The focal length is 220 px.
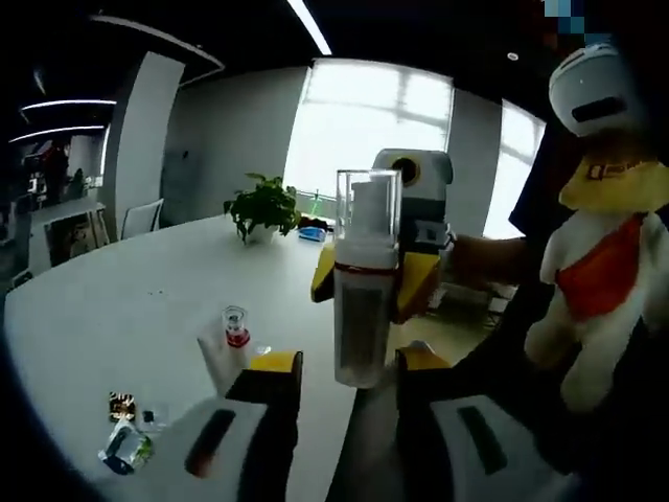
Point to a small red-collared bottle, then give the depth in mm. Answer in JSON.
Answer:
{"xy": [235, 328], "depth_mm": 283}

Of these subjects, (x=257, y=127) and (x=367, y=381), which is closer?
(x=367, y=381)

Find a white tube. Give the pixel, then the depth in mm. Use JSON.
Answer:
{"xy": [214, 349], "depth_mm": 228}

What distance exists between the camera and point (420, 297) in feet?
0.324

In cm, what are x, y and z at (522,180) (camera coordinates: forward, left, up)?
(192.4, -228.4, 87.7)

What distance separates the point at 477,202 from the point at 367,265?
2600 mm

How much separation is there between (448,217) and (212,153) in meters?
3.186

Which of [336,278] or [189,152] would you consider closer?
[336,278]

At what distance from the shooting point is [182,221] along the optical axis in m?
2.878

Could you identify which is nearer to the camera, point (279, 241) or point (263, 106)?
point (279, 241)

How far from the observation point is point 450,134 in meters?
1.983

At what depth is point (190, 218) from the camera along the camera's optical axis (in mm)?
2841

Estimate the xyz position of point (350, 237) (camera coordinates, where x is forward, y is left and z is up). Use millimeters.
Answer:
(92, -5, 5)

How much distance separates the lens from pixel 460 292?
2286 millimetres

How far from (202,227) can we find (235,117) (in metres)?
2.159

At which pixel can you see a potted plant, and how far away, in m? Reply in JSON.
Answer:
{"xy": [261, 208], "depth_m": 0.952}

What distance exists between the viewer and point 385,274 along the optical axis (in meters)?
0.091

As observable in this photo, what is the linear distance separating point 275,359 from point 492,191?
2.751m

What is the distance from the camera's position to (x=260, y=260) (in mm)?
879

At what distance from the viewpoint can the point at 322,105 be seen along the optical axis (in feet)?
7.383
